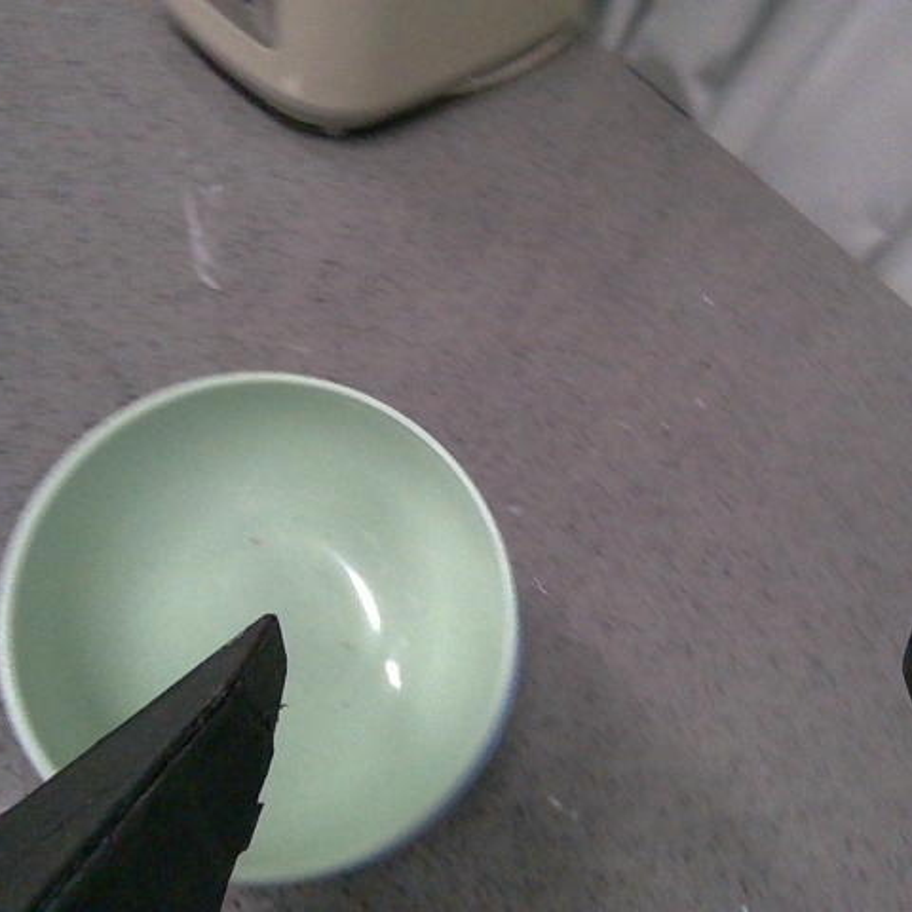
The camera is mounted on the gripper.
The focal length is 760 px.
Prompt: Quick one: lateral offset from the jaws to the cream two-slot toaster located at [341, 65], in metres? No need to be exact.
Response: 0.10 metres left

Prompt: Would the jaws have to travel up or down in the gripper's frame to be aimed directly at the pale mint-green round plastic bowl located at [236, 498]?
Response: down

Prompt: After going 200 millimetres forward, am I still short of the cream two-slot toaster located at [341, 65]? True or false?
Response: true

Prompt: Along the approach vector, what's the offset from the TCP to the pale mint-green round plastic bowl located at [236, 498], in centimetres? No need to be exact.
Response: 15 centimetres

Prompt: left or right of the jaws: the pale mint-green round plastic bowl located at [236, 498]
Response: left

